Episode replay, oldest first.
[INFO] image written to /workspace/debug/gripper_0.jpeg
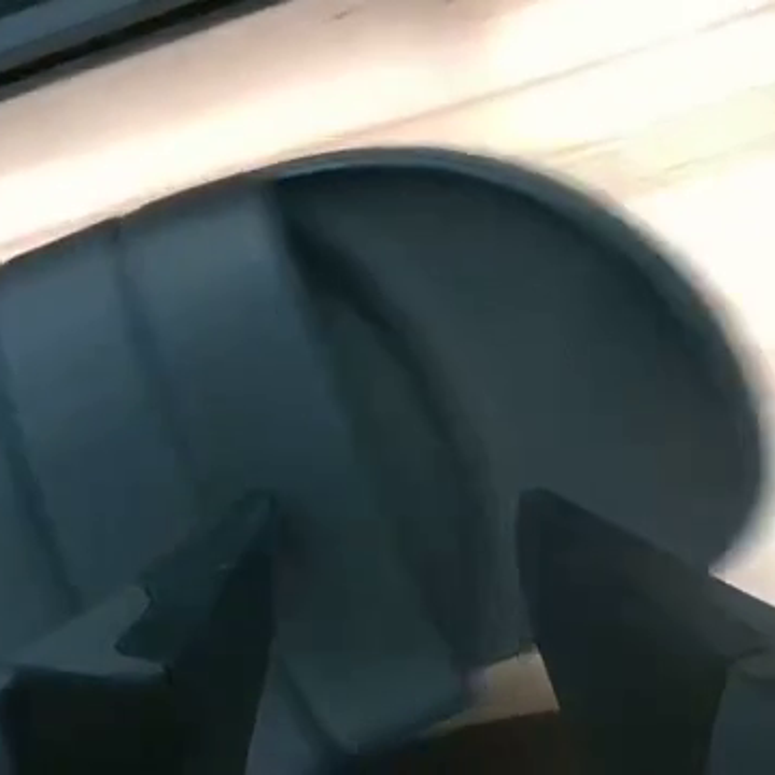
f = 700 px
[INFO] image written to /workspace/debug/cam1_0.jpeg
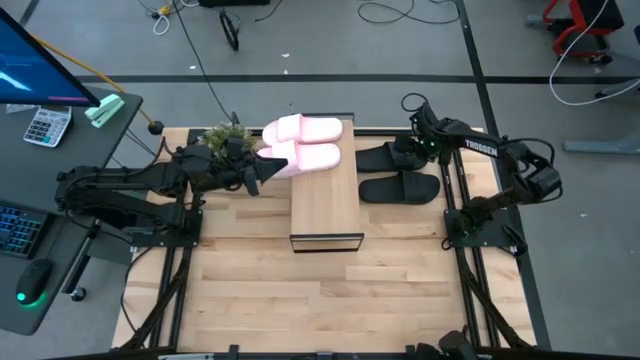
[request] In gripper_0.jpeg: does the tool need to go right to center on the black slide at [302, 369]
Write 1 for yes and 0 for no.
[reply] 0
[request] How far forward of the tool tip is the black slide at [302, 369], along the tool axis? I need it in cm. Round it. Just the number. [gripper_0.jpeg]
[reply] 2
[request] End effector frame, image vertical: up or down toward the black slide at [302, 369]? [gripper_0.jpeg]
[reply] up
